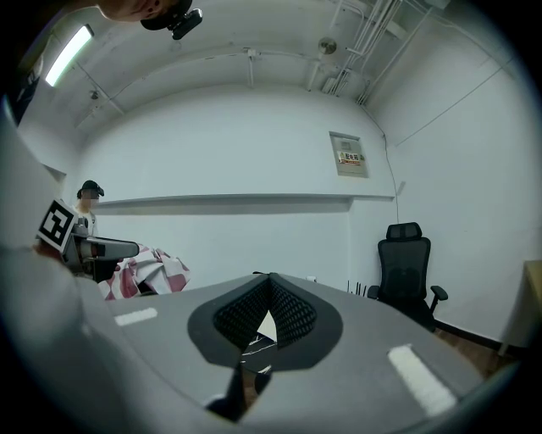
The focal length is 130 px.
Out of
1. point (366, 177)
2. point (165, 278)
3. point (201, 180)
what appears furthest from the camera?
point (366, 177)

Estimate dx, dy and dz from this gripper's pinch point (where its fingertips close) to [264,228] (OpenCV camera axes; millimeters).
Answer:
(-59, 78, 1053)

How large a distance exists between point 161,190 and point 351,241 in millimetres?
1940

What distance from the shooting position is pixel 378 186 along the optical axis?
3.851 feet

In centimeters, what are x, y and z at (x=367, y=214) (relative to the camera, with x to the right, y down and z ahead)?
(100.1, 0.8, 116.6)

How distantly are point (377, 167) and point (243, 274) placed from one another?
1.861 metres

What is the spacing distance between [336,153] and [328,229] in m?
0.811

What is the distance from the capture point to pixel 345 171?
1.199 m

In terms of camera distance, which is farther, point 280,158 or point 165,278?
point 280,158

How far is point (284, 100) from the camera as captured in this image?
121.8cm

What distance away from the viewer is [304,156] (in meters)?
1.125

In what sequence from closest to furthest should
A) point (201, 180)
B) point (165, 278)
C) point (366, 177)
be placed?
1. point (165, 278)
2. point (201, 180)
3. point (366, 177)

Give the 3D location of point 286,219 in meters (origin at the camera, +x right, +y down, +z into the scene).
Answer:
(0.139, 0.055, 1.188)

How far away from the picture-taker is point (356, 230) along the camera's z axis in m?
1.145

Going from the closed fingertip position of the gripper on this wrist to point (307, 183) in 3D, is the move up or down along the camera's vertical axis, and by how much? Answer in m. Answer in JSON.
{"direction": "up", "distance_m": 0.323}

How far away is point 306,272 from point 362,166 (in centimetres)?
129.9

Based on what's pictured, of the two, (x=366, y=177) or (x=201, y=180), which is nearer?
(x=201, y=180)

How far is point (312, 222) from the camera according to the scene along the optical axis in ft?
3.964

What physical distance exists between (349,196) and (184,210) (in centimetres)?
163.5

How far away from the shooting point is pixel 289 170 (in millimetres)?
1090

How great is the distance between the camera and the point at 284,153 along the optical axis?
43.65 inches

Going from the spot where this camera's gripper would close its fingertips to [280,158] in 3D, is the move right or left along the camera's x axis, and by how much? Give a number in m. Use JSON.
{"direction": "right", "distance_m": 0.087}

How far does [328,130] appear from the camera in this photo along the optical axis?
1.206 meters

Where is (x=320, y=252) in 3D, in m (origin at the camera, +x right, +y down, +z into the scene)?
(0.475, 0.372, 1.178)

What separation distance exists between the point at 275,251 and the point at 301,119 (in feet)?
4.610

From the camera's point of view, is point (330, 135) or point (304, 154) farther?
point (330, 135)

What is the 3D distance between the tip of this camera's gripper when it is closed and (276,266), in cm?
110.5
